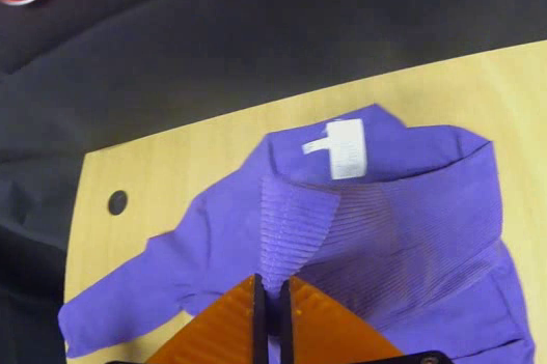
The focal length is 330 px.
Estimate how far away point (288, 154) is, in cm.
48.2
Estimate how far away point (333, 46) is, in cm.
39.1
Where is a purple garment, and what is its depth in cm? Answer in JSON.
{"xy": [413, 256], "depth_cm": 30.3}
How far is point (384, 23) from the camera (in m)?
0.344
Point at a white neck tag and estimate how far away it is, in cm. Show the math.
Position in the image: (344, 146)
Edge pixels: (304, 152), (365, 148)
Apparent span = √((365 - 304)² + (152 - 148)²) = 61 px
Real span ≈ 8.6 cm
Depth = focal length × real span / apparent span = 330 × 8.6 / 61 = 46.5 cm
